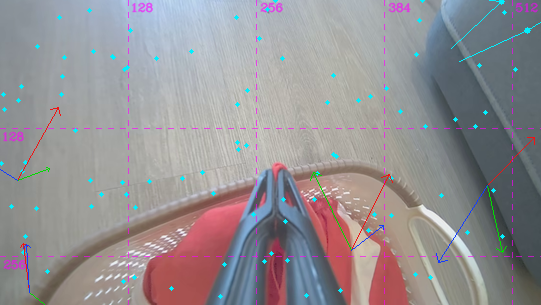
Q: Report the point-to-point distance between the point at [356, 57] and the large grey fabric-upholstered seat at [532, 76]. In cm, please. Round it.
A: 27 cm.
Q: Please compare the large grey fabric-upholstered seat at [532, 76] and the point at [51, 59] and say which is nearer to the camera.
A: The large grey fabric-upholstered seat at [532, 76].
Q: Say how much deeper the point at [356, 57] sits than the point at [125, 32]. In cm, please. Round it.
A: 9 cm.
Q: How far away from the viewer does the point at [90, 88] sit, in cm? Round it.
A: 34 cm.
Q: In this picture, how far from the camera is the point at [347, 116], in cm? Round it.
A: 41 cm.
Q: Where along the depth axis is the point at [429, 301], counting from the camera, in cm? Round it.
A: 20 cm.
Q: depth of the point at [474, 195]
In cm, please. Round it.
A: 41 cm.
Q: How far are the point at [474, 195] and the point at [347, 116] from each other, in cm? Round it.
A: 28 cm.
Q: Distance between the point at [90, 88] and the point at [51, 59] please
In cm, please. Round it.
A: 7 cm.
